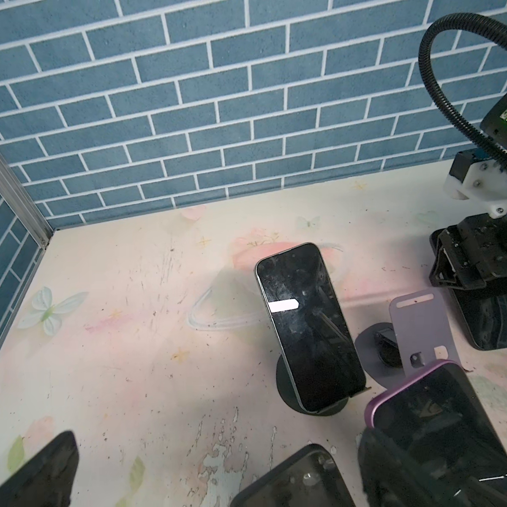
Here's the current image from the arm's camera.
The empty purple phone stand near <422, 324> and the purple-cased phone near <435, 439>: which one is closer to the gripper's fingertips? purple-cased phone
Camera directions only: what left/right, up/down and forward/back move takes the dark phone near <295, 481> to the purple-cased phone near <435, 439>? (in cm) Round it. right 9, up 2, forward 0
